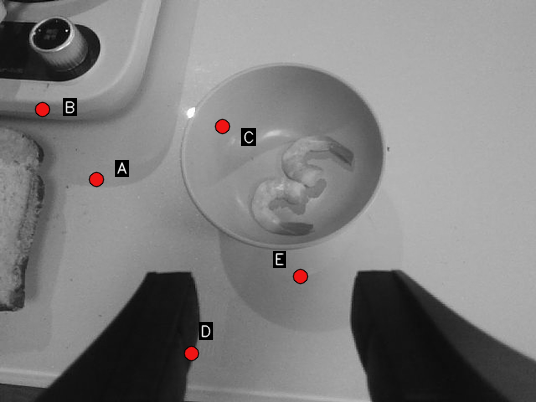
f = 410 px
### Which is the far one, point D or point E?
point E

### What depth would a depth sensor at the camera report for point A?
341 millimetres

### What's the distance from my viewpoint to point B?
307 millimetres

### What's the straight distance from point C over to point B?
133 millimetres

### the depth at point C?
306 millimetres

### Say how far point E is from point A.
184 millimetres

